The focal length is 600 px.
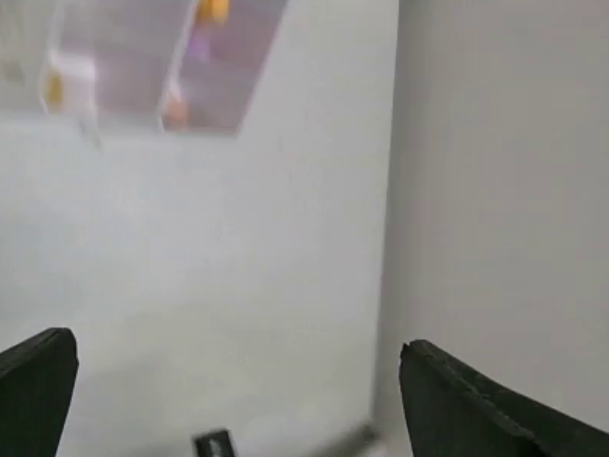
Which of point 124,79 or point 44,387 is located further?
point 124,79

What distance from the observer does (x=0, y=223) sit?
15.74 inches

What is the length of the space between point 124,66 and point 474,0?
2.126ft

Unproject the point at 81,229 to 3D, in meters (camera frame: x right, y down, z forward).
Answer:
(-0.175, 0.000, 0.457)

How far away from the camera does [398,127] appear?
985 mm

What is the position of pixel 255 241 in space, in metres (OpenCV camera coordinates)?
(-0.055, 0.015, 0.652)

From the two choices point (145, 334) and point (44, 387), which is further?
point (145, 334)

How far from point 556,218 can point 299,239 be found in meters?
0.38

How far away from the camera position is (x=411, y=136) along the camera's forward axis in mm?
972

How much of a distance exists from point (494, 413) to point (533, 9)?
89.3 cm

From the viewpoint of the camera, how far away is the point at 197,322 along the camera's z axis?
578 millimetres

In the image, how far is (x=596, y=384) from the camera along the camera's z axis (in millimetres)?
824

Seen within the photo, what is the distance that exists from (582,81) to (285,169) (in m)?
0.43

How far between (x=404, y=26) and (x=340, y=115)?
0.27m

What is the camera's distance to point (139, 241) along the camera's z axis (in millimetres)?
511

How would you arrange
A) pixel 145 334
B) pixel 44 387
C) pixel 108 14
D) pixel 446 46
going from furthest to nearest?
pixel 446 46 > pixel 145 334 > pixel 108 14 > pixel 44 387

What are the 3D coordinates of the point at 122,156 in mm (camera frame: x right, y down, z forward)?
(-150, -60, 490)

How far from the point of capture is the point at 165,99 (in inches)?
16.54

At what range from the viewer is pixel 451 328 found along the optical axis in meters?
0.94

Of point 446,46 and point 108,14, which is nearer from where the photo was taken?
point 108,14

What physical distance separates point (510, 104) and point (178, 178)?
0.55 metres

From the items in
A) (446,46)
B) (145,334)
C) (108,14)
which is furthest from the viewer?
(446,46)

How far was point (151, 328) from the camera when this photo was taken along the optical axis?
1.727 ft
